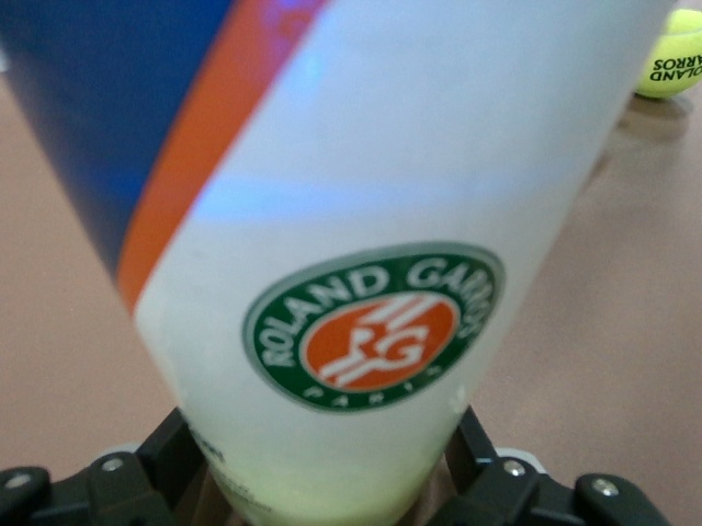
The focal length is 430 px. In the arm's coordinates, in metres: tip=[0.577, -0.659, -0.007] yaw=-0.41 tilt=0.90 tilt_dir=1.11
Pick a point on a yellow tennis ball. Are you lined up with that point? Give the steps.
Yellow tennis ball: at (674, 65)
Going straight down, the gripper lands at: (327, 428)
Gap right in the picture ≈ 0.271 m
Gap up in the picture ≈ 0.284 m
Picture right, in the arm's axes = (cos(yaw), sin(yaw)) = (cos(-0.41), sin(-0.41)) = (0.917, -0.399)
Picture up, in the arm's axes = (-sin(yaw), cos(yaw)) = (0.399, 0.917)
Move = gap right * picture right + gap up * picture up = 0.271 * (0.917, -0.399) + 0.284 * (0.399, 0.917) = (0.362, 0.152) m
Target = tip + move = (0.577, -0.659) + (0.362, 0.152) = (0.939, -0.507) m
Distance to move = sqrt(0.362^2 + 0.152^2) = 0.393 m
Lined up (within 0.02 m)? 0.393 >= 0.02, so no
